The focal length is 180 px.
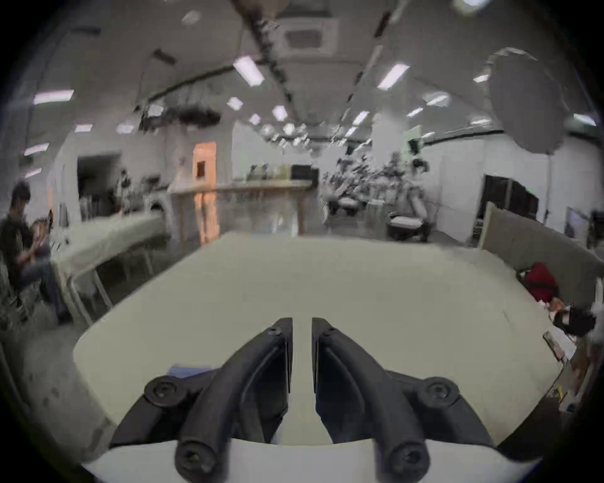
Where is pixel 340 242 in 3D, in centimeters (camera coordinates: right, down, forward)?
(22.7, 0.4, 104.7)

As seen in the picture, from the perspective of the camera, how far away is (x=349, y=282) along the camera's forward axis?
63.0 cm

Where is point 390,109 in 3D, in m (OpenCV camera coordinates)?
(2.908, -4.385, 4.353)

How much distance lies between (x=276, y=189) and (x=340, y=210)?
2.286 meters

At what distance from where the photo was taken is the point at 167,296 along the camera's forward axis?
1.727ft

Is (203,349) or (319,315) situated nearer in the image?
(203,349)

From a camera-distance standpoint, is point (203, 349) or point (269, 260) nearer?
point (203, 349)

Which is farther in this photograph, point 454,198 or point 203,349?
point 454,198

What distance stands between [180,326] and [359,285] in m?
0.600

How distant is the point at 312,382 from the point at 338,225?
3168 millimetres

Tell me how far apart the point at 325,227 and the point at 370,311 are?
2.780 m

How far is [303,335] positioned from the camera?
40.5cm

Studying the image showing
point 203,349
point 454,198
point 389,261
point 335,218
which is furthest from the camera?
point 335,218

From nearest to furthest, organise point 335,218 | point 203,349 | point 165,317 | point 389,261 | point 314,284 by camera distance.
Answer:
1. point 203,349
2. point 165,317
3. point 314,284
4. point 389,261
5. point 335,218

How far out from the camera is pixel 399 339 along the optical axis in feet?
1.175

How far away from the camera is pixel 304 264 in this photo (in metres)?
0.783

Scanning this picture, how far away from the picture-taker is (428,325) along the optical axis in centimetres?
38.3

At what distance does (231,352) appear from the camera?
1.129 feet

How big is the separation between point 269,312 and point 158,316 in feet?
1.219

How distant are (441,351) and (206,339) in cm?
58.6

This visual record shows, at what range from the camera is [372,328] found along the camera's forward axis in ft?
1.341

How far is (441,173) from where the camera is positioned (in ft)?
8.077

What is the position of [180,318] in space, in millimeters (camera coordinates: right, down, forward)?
(-370, 232, 428)
